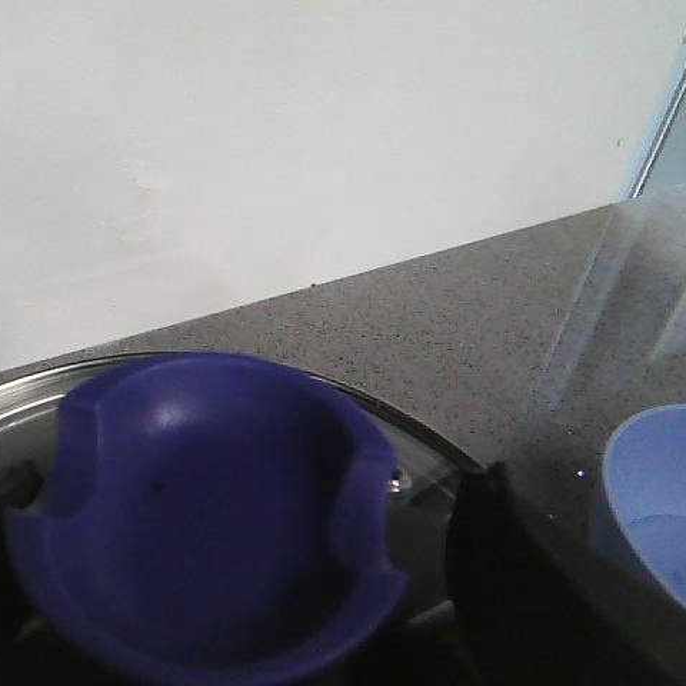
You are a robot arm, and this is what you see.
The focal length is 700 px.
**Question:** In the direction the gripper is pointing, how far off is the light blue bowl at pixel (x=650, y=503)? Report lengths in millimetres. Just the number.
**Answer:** 178

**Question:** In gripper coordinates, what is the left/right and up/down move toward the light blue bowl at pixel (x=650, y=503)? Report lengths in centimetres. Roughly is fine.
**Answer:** 19 right; 13 down

